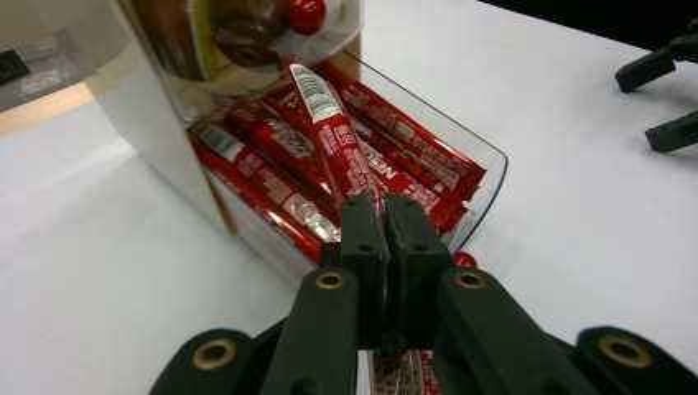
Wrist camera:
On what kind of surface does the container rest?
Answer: A plain white surface.
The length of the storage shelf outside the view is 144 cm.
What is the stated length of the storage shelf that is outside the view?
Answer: The stated length of the storage shelf is 144 cm.
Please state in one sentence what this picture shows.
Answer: The picture shows a dark robotic gripper at a clear plastic bin filled with red-wrapped stick-shaped packages.
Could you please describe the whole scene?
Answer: A dark gripper with brass-coloured fittings reaches from the bottom of the view towards a transparent bin of red packages with white print, one of which lies at an angle on top of the others. Above the bin is another clear compartment holding brown items and a shiny red round object. The bin stands on a white surface, and parts of another dark device are visible at the right edge.
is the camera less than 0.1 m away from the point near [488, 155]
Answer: no
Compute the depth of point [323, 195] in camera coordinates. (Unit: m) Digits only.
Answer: 0.177
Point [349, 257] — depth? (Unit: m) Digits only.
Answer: 0.076
